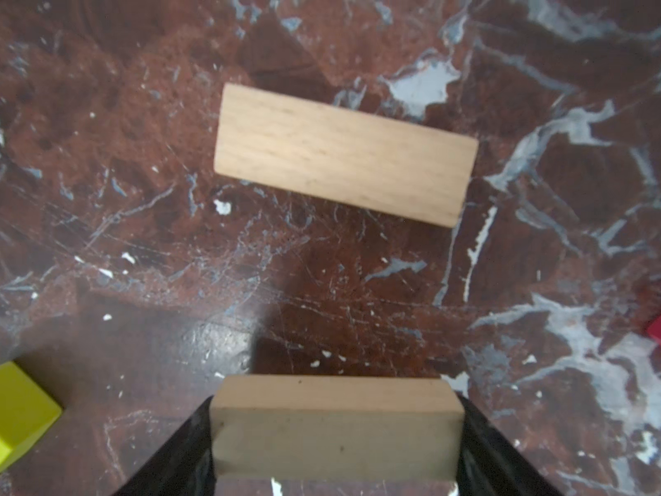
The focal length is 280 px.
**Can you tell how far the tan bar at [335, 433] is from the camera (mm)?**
81 mm.

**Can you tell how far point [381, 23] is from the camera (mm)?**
90 mm.

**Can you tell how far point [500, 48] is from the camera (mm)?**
88 mm.

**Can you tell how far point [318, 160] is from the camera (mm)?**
83 mm.

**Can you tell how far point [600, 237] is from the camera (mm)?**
95 mm.

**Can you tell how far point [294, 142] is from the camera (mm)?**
83 mm.

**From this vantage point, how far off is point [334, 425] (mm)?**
81 mm.

